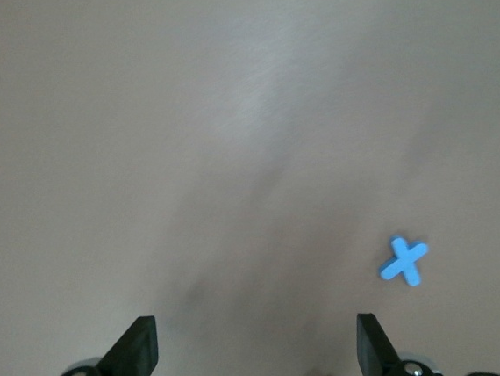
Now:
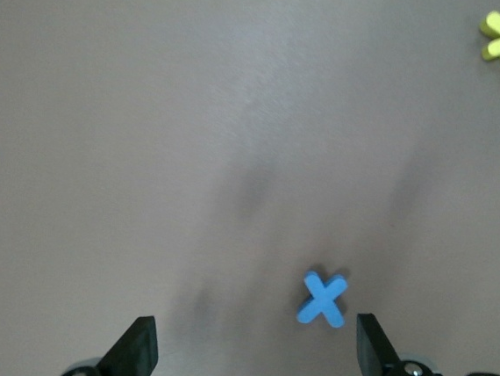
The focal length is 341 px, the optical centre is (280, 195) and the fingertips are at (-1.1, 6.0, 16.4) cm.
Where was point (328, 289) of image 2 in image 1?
[411, 252]
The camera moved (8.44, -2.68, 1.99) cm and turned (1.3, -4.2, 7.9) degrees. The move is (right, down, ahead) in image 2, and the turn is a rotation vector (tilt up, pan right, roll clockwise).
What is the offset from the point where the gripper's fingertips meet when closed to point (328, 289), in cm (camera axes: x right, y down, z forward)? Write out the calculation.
Match in image 1: (411, 252)
Lens distortion: small
Without the rotation = (411, 252) rotated by (-1.3, 4.2, -7.9) degrees = (449, 241)
Parallax in x = 449 - 328 = 121 px
Pixels from centre = 449 - 280 = 169 px
Depth = (focal length · move right - pixels from centre · move ahead) / parallax = (341 · 8.44 - 169 · 1.99) / 121 = (2878.04 - 336.31) / 121 = 2541.73 / 121 = 21.0 cm
Right of the camera = (x - centre x) · depth / focal length = (328 - 280) · 21.0 / 341 = 3.0 cm
Down from the camera = (y - centre y) · depth / focal length = (289 - 195) · 21.0 / 341 = 5.8 cm
Offset = (right, down, depth) - fingertips = (3.0, 5.8, 21.0) - (-1.1, 6.0, 16.4) = (4.1, -0.2, 4.6) cm
Between the fingers? no
